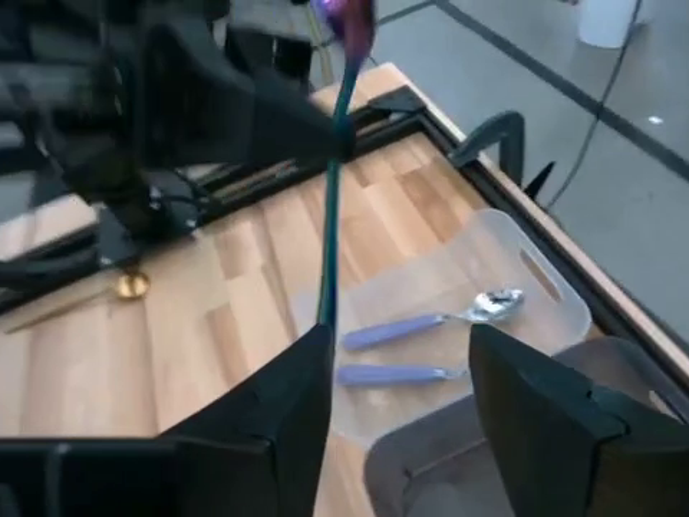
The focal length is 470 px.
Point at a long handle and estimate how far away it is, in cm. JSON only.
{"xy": [365, 338], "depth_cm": 42.6}
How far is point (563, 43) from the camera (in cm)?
212.2
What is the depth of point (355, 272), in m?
0.486
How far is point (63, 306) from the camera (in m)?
0.540
